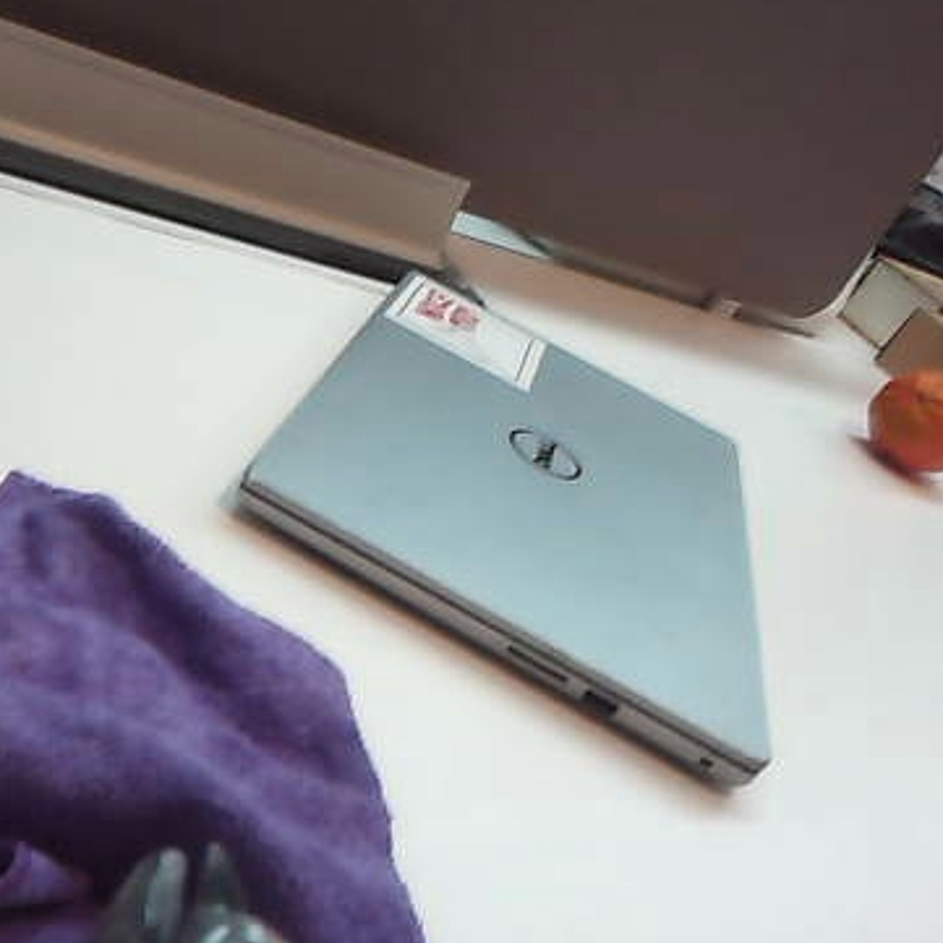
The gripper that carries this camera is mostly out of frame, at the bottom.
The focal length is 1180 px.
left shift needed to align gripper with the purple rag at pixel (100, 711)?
Yes.
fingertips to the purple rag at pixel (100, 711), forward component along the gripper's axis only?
16.7 cm.
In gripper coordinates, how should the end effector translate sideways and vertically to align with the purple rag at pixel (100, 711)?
Left 4.5 cm, then down 13.3 cm.
